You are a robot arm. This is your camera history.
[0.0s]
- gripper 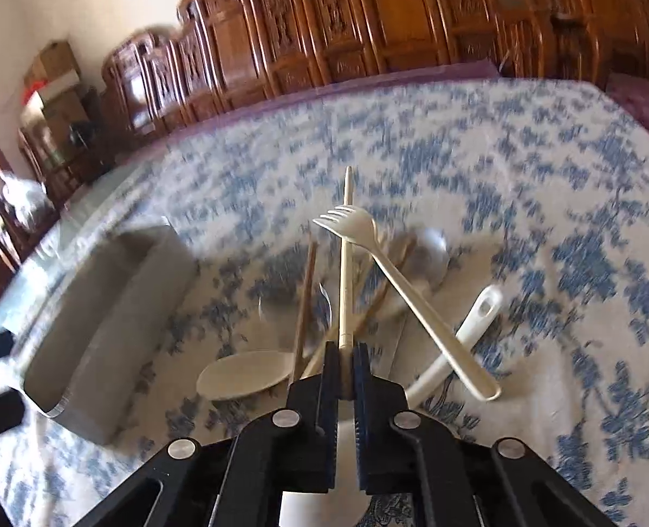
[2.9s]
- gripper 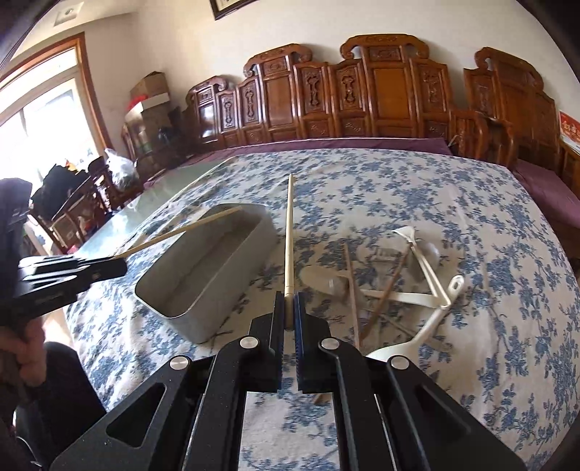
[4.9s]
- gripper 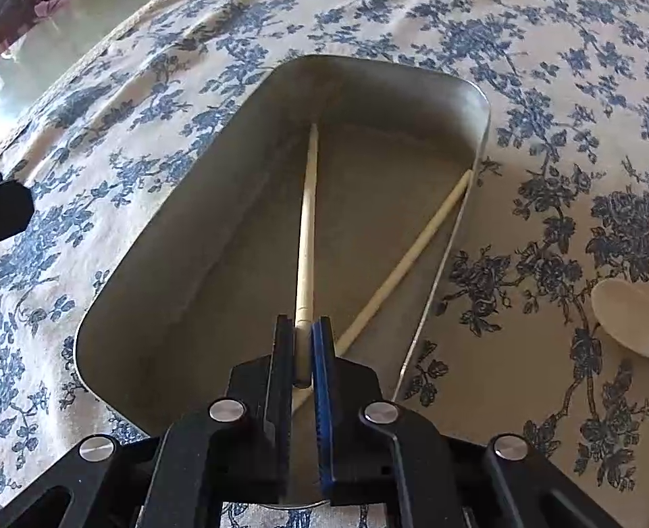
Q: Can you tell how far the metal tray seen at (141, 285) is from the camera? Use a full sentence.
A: By my estimate, the metal tray seen at (141, 285) is 17.5 cm from the camera.
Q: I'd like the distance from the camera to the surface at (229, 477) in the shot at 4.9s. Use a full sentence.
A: The image puts the surface at (229, 477) in the shot at 4.9s at a depth of 7.0 cm.
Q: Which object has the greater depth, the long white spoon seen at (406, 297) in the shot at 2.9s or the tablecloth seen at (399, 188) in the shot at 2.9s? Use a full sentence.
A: Between the long white spoon seen at (406, 297) in the shot at 2.9s and the tablecloth seen at (399, 188) in the shot at 2.9s, the greater distance from the camera belongs to the tablecloth.
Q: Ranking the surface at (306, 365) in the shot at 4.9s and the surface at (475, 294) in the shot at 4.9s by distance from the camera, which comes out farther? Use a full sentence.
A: Given the surface at (306, 365) in the shot at 4.9s and the surface at (475, 294) in the shot at 4.9s, the farther one from the lens is the surface at (475, 294) in the shot at 4.9s.
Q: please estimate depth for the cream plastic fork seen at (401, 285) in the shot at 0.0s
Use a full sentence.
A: The estimated depth of the cream plastic fork seen at (401, 285) in the shot at 0.0s from the camera is 16.5 cm.
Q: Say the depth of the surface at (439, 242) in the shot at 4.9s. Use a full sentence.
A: From where the picture was taken, the surface at (439, 242) in the shot at 4.9s is about 20.7 cm away.
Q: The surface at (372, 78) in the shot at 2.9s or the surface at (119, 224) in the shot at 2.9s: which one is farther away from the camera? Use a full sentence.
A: Checking the surface at (372, 78) in the shot at 2.9s against the surface at (119, 224) in the shot at 2.9s, the farther from the camera turns out to be the surface at (372, 78) in the shot at 2.9s.
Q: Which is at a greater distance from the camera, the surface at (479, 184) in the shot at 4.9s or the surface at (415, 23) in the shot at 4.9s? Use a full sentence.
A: Measured from the camera, the farther of the surface at (479, 184) in the shot at 4.9s and the surface at (415, 23) in the shot at 4.9s is the surface at (415, 23) in the shot at 4.9s.
